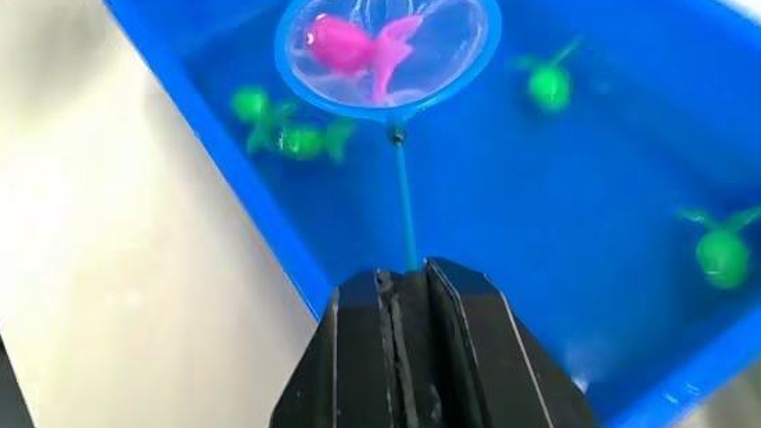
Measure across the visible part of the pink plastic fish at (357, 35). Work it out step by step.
Physical size ≈ 3.2 cm
Edge pixels: (321, 15), (401, 61)
Apparent size = sqrt((401 - 321)^2 + (61 - 15)^2) = 92 px
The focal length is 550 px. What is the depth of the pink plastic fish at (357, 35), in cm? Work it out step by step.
Depth = focal length * physical size / apparent size = 550 * 3.2 / 92 = 19.1 cm
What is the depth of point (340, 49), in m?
0.182
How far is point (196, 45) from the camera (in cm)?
28.5
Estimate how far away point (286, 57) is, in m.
0.196
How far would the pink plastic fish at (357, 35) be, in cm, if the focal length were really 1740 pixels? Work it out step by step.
Depth = focal length * physical size / apparent size = 1740 * 3.2 / 92 = 60.5 cm
